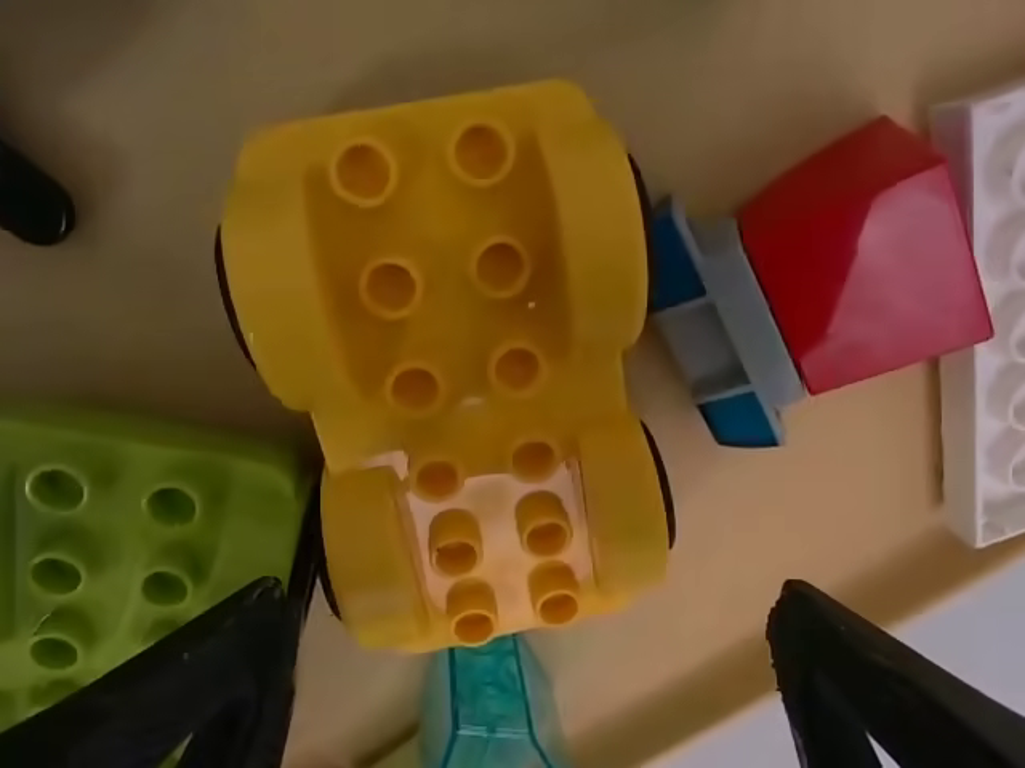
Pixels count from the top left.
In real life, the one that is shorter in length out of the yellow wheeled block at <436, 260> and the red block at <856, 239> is the red block.
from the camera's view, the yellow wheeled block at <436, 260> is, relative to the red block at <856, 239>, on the left.
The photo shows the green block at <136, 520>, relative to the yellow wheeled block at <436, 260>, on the left.
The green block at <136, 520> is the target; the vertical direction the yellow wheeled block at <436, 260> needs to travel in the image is down.
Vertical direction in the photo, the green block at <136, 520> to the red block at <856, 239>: up.
